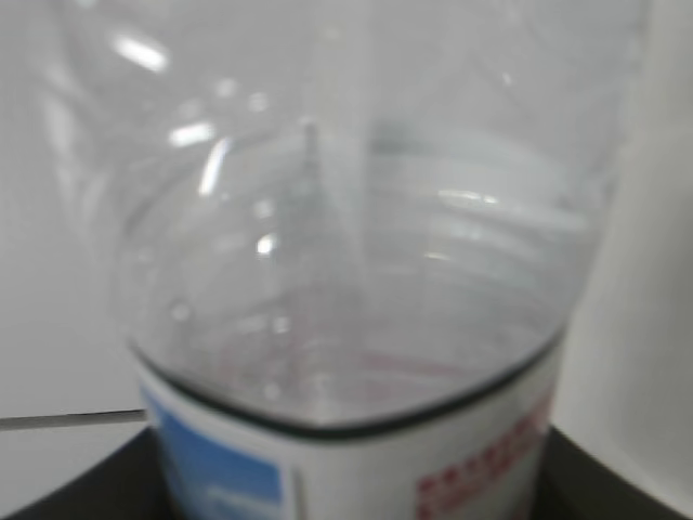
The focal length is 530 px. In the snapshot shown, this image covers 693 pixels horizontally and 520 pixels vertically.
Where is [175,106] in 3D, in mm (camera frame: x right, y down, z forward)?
(-95, -75, 298)

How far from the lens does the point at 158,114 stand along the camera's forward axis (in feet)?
0.981

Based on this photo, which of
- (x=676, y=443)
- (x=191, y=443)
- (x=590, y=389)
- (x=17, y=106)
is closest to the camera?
(x=191, y=443)

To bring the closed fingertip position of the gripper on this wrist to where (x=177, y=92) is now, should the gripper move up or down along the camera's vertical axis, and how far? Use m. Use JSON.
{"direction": "up", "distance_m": 0.114}

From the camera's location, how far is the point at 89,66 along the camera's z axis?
0.931 feet

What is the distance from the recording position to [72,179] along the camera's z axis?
29.8cm

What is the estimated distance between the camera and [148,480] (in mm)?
73

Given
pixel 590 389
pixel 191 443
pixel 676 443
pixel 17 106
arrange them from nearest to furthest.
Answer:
1. pixel 191 443
2. pixel 676 443
3. pixel 590 389
4. pixel 17 106

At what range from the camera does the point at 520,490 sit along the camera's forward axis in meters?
0.081

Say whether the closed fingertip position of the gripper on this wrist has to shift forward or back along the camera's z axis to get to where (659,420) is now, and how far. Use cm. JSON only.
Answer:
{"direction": "forward", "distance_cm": 6.8}

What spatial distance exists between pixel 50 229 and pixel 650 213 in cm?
29.4

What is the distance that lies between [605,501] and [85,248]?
30.0 centimetres

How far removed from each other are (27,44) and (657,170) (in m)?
0.289

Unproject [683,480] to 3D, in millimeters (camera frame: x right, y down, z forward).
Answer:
(112, 79, 177)

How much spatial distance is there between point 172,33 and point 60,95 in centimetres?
6.8

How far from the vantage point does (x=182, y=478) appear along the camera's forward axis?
0.076m

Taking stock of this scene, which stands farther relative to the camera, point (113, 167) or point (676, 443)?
point (113, 167)

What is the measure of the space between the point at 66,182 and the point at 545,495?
0.297 m

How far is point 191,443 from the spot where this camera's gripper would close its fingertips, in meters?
0.046

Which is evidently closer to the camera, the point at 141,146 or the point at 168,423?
the point at 168,423

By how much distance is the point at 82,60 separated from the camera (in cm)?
28.2

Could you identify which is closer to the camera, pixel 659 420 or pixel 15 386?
pixel 659 420

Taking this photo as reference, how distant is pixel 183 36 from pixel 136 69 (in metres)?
0.032

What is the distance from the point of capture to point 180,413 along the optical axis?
0.092m

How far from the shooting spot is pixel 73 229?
0.304 metres

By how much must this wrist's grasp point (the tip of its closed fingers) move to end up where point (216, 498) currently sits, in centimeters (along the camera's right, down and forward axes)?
(-2.1, 0.4, -4.5)

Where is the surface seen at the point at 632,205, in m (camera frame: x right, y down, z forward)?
(0.106, -0.014, 0.198)
